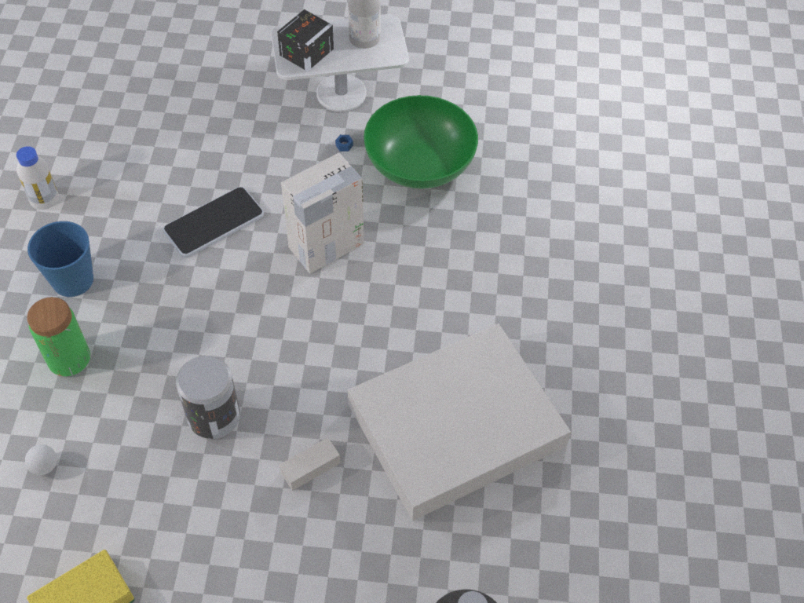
Relative to the camera, the phone at (x=213, y=221) sits at a depth of 1.7 m.
The Euclidean distance from the box at (x=323, y=212) to the phone at (x=213, y=221) measures 0.2 m.
The actual distance between the jar at (x=58, y=336) and pixel (x=237, y=414) is close to 0.3 m.
The segment joining pixel (x=670, y=239) and pixel (x=47, y=241) has a length of 1.0 m.
From pixel (x=425, y=437) to pixel (x=202, y=283) it is 0.4 m.
